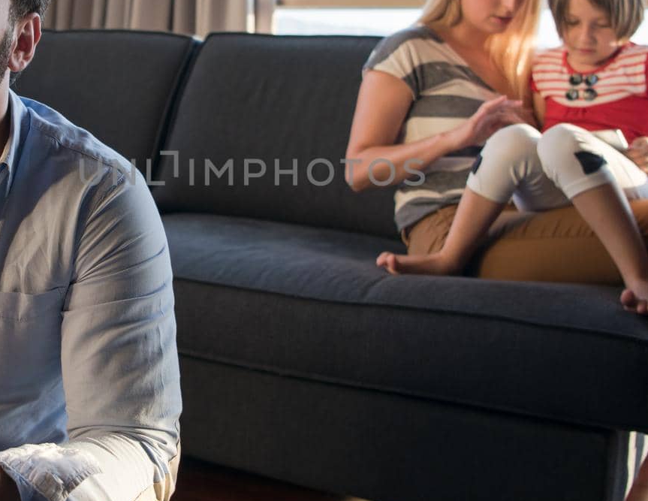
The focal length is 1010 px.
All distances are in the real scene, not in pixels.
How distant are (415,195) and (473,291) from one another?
0.40 meters

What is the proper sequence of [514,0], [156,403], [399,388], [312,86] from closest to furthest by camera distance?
[156,403]
[399,388]
[514,0]
[312,86]

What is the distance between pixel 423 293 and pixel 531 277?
245mm

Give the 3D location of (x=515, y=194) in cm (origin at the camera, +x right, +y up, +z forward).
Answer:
(35, 10, 188)

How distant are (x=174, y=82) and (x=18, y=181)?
5.33 ft

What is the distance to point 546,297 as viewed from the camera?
1610 mm

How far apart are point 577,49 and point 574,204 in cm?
51

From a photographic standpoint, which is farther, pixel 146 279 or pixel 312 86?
pixel 312 86

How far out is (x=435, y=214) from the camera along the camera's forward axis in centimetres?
196

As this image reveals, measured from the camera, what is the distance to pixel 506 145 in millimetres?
1779

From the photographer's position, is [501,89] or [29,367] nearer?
[29,367]

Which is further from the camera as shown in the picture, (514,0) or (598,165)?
(514,0)

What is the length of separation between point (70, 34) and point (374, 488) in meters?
1.60

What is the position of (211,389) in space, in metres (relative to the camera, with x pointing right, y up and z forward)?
(-0.21, -0.25, 1.85)

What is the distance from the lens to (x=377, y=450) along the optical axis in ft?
5.58

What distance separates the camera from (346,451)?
1.73m

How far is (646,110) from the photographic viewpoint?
2083 mm

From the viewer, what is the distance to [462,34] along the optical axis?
2101 mm

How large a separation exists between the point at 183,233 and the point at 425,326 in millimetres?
673

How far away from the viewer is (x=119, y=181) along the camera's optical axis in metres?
1.02

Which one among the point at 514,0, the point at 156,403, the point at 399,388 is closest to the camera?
the point at 156,403

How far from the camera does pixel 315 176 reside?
235 cm

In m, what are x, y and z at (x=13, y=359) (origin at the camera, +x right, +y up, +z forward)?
(-0.31, -0.11, 1.00)
